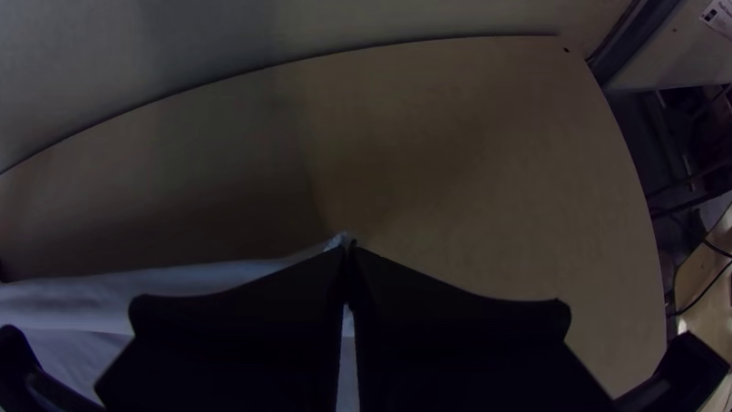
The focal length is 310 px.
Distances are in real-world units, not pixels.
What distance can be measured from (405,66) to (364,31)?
48 mm

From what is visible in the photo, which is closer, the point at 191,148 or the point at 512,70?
the point at 191,148

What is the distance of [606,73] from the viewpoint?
35.1 cm

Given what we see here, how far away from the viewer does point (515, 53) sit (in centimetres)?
24.1

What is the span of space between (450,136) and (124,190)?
26.4 cm

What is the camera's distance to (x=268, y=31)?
8.19 inches

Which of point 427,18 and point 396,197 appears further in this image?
point 427,18

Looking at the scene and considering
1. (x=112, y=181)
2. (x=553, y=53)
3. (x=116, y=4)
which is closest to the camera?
(x=116, y=4)

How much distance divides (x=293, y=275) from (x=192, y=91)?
0.23 m

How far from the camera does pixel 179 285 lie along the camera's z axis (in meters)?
0.17

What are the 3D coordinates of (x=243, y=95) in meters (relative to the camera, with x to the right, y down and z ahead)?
(-0.097, -0.086, 0.222)

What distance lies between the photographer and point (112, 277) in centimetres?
17.5

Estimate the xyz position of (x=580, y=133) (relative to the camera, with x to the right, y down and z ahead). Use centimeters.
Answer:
(19.1, -5.8, 22.4)

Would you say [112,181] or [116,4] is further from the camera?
[112,181]

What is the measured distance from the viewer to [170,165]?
0.21 m

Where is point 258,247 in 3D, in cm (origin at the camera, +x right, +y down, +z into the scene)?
(-7.1, 2.8, 19.6)

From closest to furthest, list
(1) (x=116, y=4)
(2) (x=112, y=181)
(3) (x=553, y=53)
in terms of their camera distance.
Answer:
(1) (x=116, y=4), (2) (x=112, y=181), (3) (x=553, y=53)

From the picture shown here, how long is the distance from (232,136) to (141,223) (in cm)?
10.1

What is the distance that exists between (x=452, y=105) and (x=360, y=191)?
0.322ft

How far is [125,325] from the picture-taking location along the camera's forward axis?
0.517 feet

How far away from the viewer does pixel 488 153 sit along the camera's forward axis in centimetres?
21.6

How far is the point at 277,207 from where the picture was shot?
0.20 m
